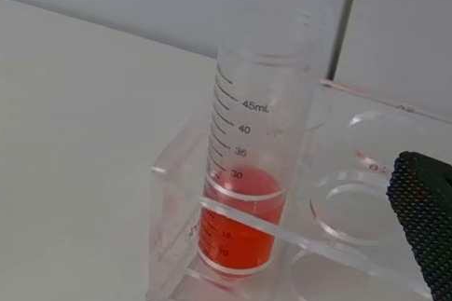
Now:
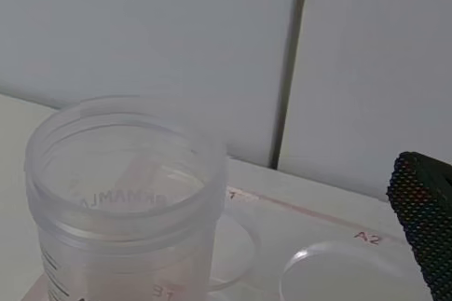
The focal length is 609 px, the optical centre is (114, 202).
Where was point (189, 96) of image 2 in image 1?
[262, 25]
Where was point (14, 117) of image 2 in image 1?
[114, 41]
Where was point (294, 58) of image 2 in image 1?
out of view
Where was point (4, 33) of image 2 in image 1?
out of view
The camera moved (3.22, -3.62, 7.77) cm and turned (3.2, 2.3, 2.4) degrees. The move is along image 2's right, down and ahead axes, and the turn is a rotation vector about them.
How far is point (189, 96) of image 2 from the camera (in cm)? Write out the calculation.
Match in image 1: (262, 25)
Lens distortion: small
With the camera's turn undone = (262, 25) rotated by (-3.2, -2.3, -2.4) degrees = (228, 57)
Disparity in x = 228 - 189 = 39 px
Pixels from centre = 228 - 114 = 114 px
Depth = (focal length · move right - pixels from centre · move ahead) / disparity = (609 · 3.22 - 114 · 7.77) / 39 = (1960.98 - 885.78) / 39 = 1075.2 / 39 = 27.6 cm
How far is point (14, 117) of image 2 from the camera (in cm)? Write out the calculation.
Match in image 1: (114, 41)
Lens distortion: small
With the camera's turn undone = (114, 41) rotated by (-3.2, -2.3, -2.4) degrees = (84, 77)
Disparity in x = 84 - 14 = 70 px
Pixels from centre = 84 - 114 = -30 px
Depth = (focal length · move right - pixels from centre · move ahead) / disparity = (609 · 3.22 - (-30) · 7.77) / 70 = (1960.98 - (-233.1)) / 70 = 2194.08 / 70 = 31.3 cm
